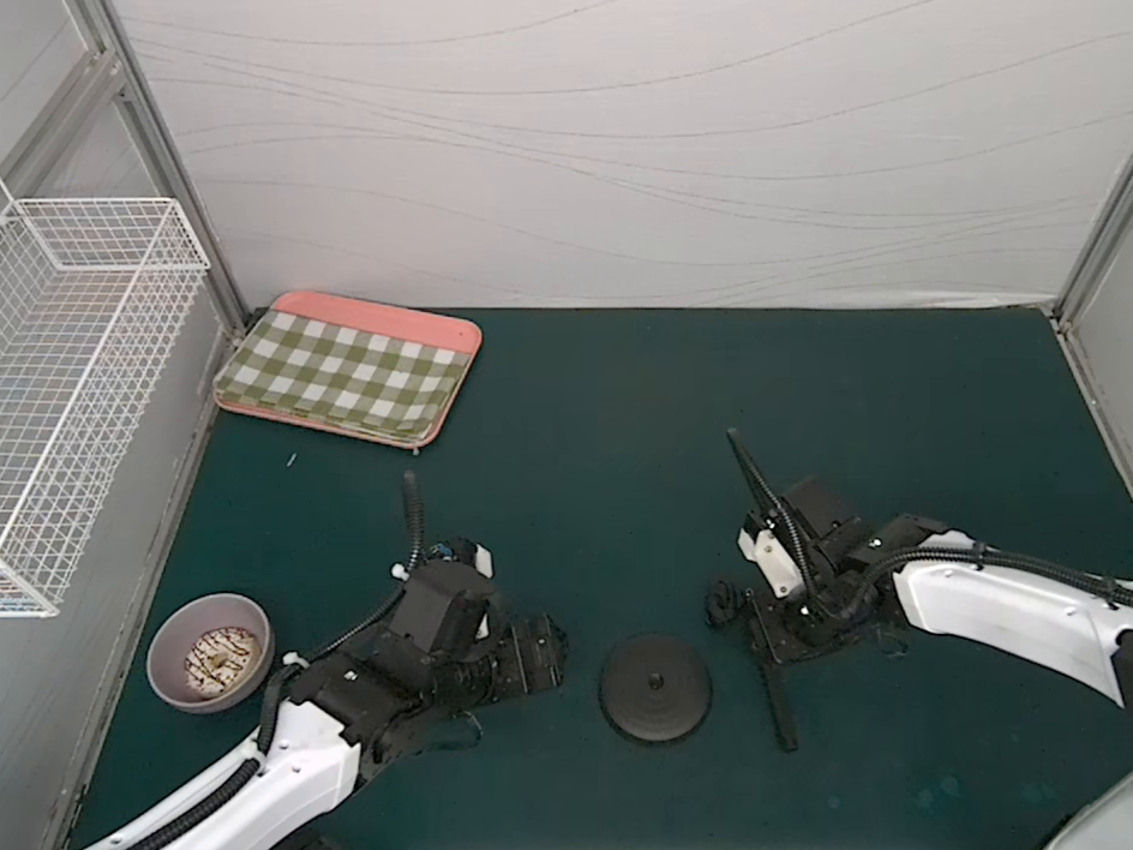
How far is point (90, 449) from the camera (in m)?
0.648
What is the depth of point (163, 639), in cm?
87.3
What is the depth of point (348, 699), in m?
0.601
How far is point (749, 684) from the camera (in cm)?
90.0
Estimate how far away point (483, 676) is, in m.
0.730
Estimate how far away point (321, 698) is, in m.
0.598
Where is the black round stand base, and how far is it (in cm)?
(648, 690), 88.2 cm
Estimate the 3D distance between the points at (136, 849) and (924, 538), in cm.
53.3
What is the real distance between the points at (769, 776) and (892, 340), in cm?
61.8
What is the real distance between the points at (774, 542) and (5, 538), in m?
0.560
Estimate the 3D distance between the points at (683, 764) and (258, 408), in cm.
68.0
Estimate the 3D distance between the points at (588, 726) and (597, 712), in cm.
1.6
